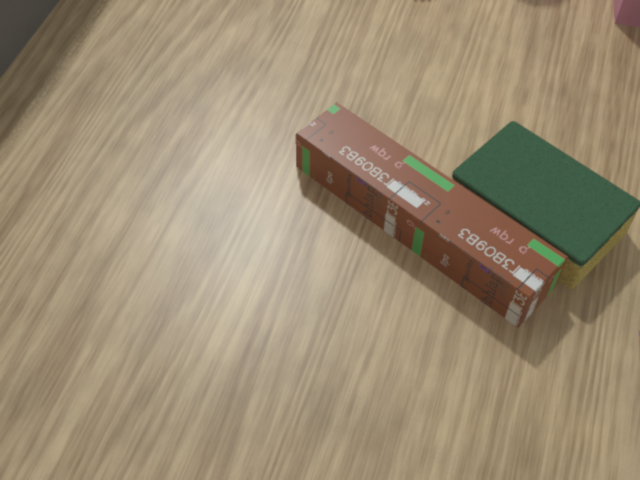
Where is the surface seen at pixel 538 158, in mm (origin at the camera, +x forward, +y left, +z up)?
(605, -152, 57)

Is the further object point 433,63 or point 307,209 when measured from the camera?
point 433,63

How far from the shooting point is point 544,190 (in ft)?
1.931

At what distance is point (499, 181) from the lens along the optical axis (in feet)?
1.944

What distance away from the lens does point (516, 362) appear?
0.550 meters

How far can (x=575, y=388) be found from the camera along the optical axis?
540 millimetres

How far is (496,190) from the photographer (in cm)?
58.8

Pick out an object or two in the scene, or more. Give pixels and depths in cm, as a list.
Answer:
- box (430, 213): 57.2 cm

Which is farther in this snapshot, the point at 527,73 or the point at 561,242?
the point at 527,73

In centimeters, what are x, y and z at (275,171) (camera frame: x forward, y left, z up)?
(64.0, 3.3, 5.0)

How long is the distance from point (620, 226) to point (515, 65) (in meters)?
0.194

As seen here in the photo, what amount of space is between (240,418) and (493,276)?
7.07 inches

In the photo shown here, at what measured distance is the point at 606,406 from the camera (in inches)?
20.98

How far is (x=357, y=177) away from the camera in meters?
0.590

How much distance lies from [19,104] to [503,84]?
0.381 meters

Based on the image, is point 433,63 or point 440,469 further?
point 433,63

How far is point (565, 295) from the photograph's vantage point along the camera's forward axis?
0.580 m

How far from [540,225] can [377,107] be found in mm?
175
